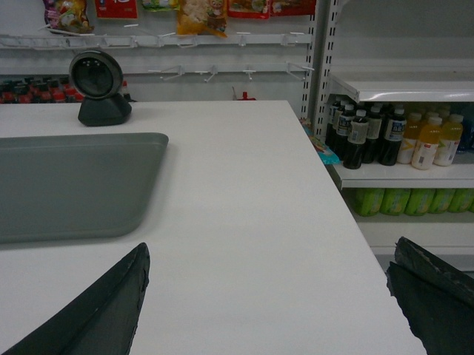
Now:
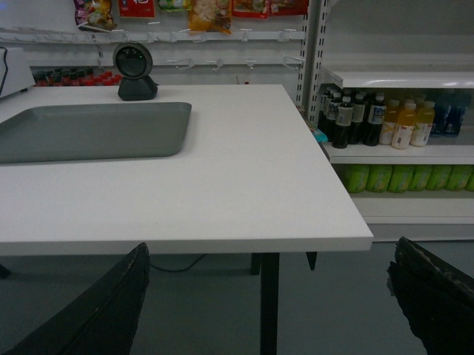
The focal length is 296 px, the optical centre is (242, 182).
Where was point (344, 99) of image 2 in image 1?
[358, 113]
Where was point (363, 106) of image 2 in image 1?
[379, 120]
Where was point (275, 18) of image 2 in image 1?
[278, 18]
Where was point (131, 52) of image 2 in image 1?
[93, 65]
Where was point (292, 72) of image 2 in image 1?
[297, 81]
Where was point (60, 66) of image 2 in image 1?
[30, 74]
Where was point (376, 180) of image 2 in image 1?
[392, 202]
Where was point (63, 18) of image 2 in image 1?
[31, 19]
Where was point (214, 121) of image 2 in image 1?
[198, 162]
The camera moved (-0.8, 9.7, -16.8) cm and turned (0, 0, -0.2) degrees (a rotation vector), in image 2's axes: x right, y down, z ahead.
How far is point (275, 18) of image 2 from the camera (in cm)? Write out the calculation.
In image 1: (278, 18)
Lens distortion: small
Without the rotation = (278, 18) rotated by (0, 0, 0.2) degrees = (279, 18)
Shift in x = 279 - 275 = 4 px, too small to triangulate
Depth by eye ≈ 125.3 cm
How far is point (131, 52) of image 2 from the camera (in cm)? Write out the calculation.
In image 1: (93, 65)
Lens distortion: small
Without the rotation = (93, 65) rotated by (0, 0, 0.2) degrees = (93, 64)
Shift in x = 93 - 131 = -38 px
Pixels from centre = 93 - 242 = -149 px
Depth = (focal length × move right - pixels from centre × move ahead) / shift = (296 × (-0.8) - (-149) × (-16.8)) / (-38) = (-236.8 - 2503.2) / (-38) = -2740 / (-38) = 72.1 cm
